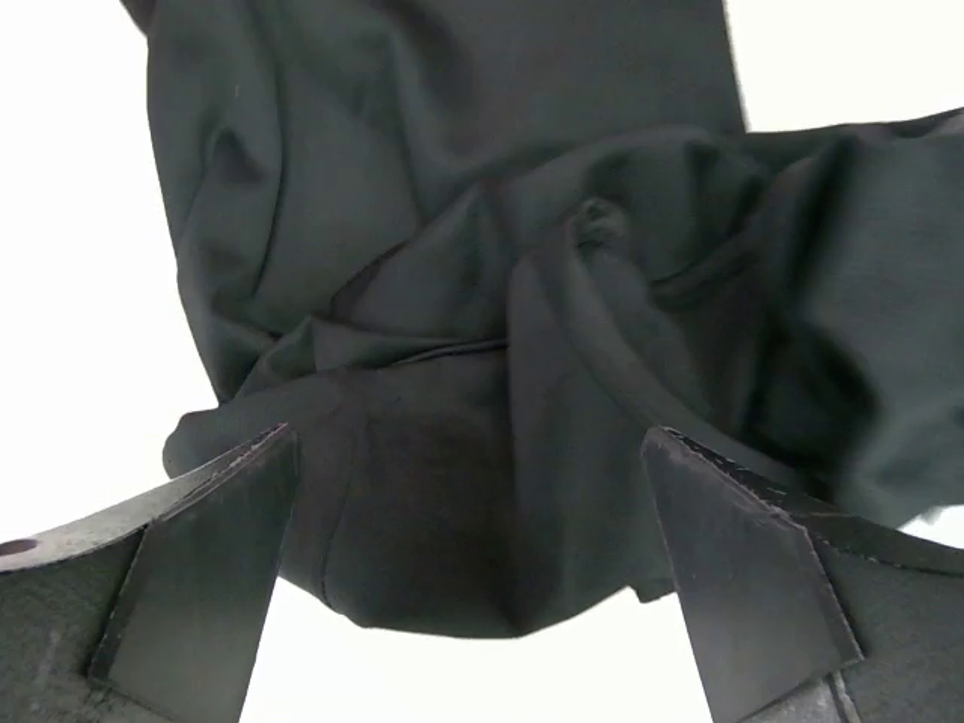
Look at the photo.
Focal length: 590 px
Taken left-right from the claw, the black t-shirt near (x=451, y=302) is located one centimetre to the left.
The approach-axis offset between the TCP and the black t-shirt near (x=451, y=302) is seven centimetres.
